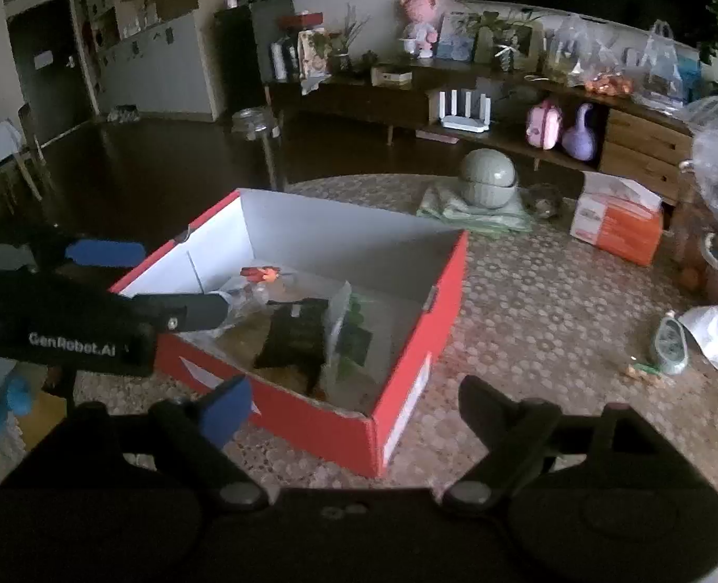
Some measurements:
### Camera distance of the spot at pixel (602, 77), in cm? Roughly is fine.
122 cm.

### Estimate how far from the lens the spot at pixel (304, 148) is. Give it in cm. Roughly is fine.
210 cm.

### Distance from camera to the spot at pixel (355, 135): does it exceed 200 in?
Nope.

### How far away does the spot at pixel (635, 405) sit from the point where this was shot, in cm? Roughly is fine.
30 cm.

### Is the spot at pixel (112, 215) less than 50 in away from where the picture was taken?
Nope.

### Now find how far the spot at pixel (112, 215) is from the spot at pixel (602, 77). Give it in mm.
2542 mm.

